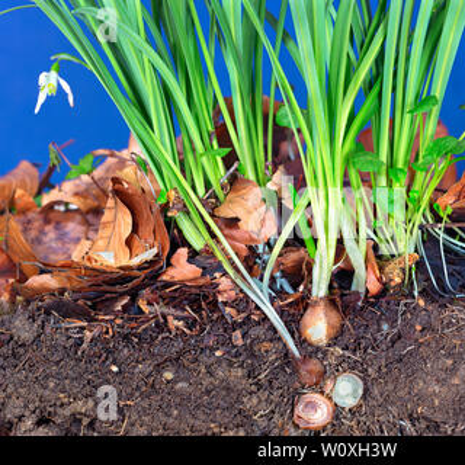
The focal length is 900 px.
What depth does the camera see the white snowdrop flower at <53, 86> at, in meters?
About 0.430 m from the camera.
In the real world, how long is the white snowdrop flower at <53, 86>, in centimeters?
Looks like 2.6 cm.
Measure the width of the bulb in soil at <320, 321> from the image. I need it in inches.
That'd be about 0.7 in.
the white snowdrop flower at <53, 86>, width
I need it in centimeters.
About 1.8 cm, judging by the image.
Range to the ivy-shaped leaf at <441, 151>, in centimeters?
It's 43.3 cm away.
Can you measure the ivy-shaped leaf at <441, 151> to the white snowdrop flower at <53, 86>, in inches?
It comes to 7.4 in.
